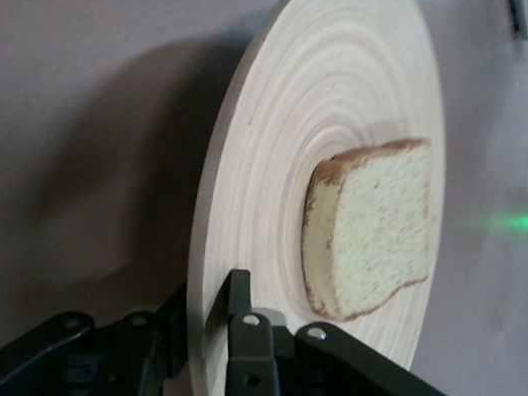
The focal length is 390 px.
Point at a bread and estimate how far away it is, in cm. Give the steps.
Location: (365, 234)
Endpoints: (364, 313), (367, 147)
Span in the image = sqrt((367 - 364)^2 + (313 - 147)^2) = 166 px
True span: about 10.1 cm
Distance = focal length * true span / span in the image = 390 * 10.1 / 166 = 23.7 cm
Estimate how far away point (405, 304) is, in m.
0.29
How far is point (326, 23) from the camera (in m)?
0.19
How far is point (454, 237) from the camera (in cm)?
50.5
